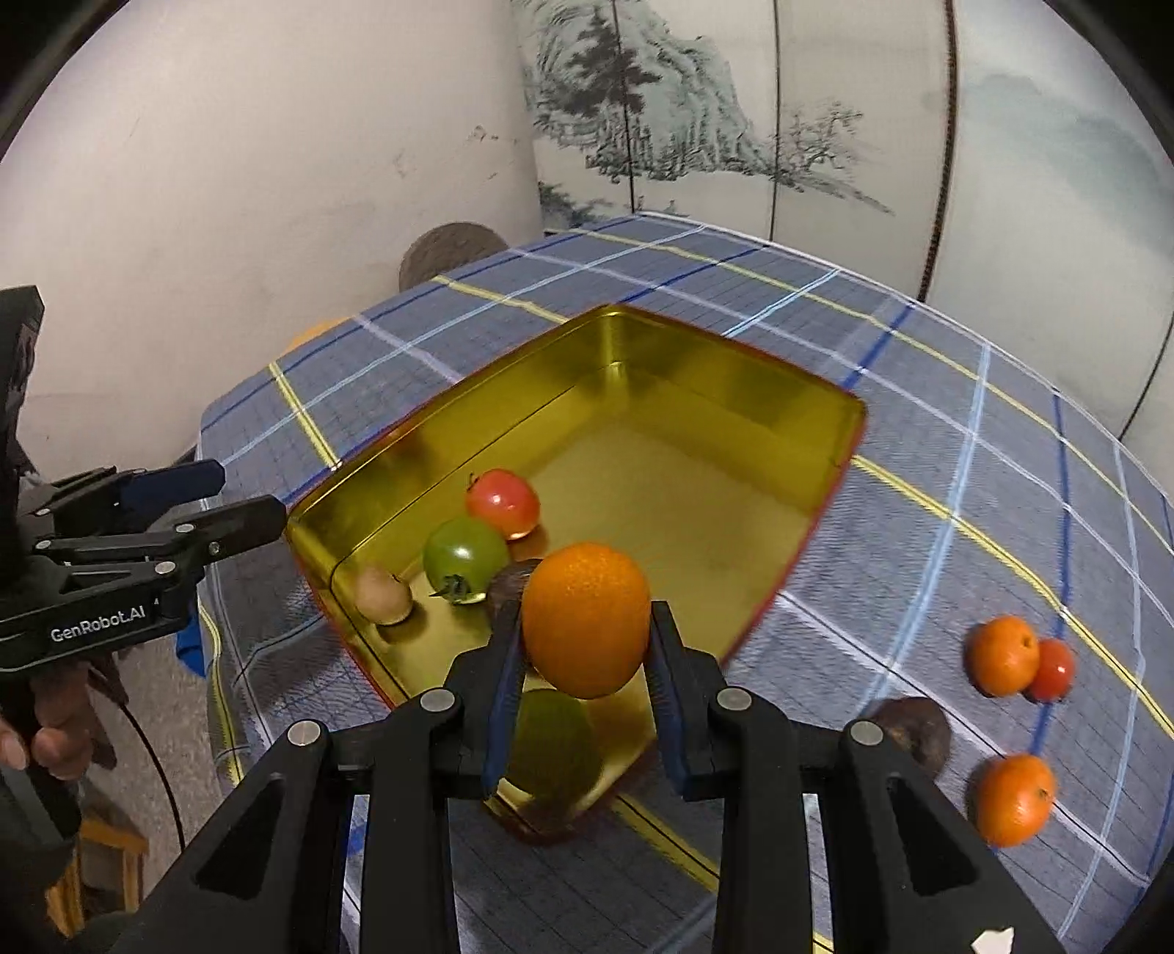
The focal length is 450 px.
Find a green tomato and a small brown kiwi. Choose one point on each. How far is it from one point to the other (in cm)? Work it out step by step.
Green tomato: at (464, 558), depth ≈ 17.2 cm
Small brown kiwi: at (382, 595), depth ≈ 17.2 cm
Offset across the image ≈ 4.1 cm
Depth offset = 17.2 − 17.2 = 0.0 cm
Distance = √(offset across the image² + depth offset²) = √(4.1² + 0.0²) = 4.1 cm
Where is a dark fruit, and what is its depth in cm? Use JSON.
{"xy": [910, 734], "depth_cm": 11.0}
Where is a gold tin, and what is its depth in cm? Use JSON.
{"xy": [705, 382], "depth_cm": 26.0}
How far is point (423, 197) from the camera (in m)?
1.278
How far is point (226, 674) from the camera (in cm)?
16.6
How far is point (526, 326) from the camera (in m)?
0.362
